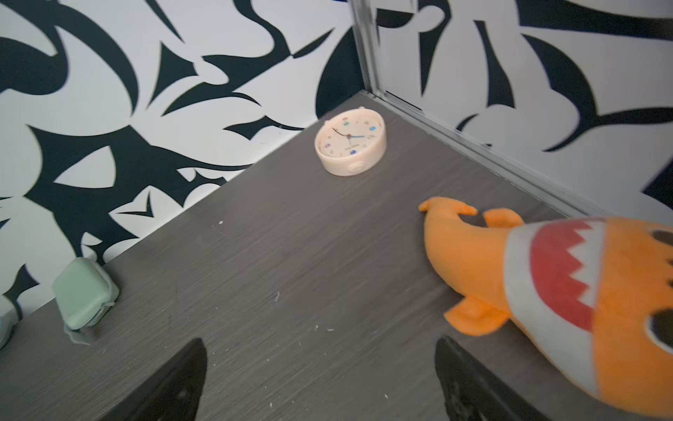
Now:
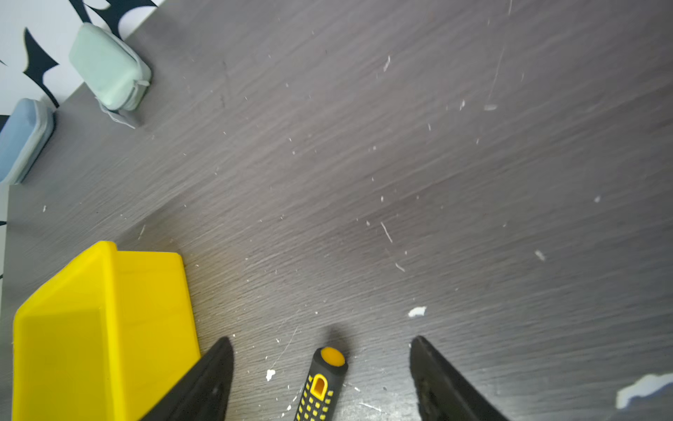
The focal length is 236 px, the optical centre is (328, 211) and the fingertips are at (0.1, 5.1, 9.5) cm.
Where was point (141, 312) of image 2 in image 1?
out of view
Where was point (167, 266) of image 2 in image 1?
out of view
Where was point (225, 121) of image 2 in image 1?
[168, 336]
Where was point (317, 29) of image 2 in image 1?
[240, 269]
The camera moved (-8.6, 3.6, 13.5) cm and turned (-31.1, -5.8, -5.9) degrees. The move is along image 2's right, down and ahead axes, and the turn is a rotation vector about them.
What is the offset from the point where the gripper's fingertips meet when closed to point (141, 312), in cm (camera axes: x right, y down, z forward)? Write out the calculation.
Match in image 1: out of view, so can't triangulate
Depth ≈ 20.3 cm
Right of the camera ≈ -16.2 cm
Down from the camera ≈ 8.1 cm
Offset = (right, down, depth) - fingertips = (-16.2, 8.1, 20.3) - (0.1, 5.1, 9.5) = (-16.3, 3.0, 10.8) cm
Between the fingers? no
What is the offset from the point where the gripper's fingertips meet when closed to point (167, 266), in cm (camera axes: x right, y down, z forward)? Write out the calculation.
Match in image 1: out of view, so can't triangulate
Depth ≈ 24.4 cm
Right of the camera ≈ -16.7 cm
Down from the camera ≈ 5.3 cm
Offset = (right, down, depth) - fingertips = (-16.7, 5.3, 24.4) - (0.1, 5.1, 9.5) = (-16.8, 0.2, 14.9) cm
Between the fingers? no
